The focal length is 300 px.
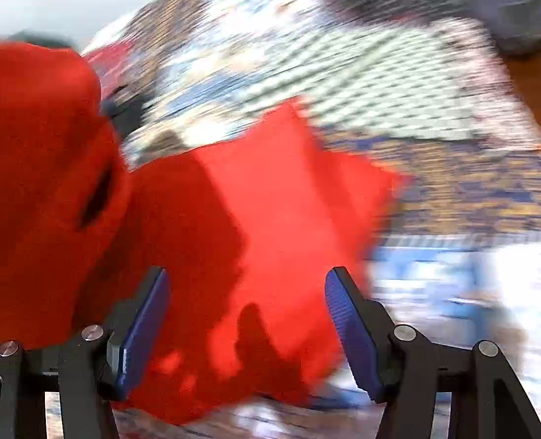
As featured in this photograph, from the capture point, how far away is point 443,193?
0.235 metres

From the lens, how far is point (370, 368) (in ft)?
0.236

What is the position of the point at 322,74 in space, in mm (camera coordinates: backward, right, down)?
(-346, 68, -180)

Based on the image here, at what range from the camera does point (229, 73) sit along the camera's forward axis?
1.291ft

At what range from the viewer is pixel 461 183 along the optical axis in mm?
235

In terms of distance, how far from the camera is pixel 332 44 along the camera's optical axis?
0.362 m

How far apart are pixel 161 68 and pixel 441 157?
1.439 feet

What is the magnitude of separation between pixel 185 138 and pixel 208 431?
27.4cm

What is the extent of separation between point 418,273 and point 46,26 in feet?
6.072

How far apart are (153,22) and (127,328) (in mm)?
623

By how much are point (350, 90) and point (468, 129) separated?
145 millimetres

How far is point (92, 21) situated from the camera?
1.079 meters

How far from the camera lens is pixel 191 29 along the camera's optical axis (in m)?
0.438

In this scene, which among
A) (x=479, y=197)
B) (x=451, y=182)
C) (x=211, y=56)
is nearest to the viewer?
(x=479, y=197)

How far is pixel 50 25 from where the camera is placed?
1038 mm

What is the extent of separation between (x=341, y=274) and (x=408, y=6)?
1.513ft

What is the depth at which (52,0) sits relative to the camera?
2.964 ft

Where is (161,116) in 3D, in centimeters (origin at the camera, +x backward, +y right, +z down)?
(-37.4, -14.6, -13.8)

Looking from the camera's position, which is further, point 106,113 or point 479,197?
point 106,113

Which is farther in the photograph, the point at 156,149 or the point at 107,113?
the point at 107,113

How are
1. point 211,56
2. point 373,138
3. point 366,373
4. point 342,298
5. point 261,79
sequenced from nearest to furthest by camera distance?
point 366,373
point 342,298
point 373,138
point 261,79
point 211,56

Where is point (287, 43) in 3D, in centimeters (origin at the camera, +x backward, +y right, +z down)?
(-38.4, 2.8, -25.2)
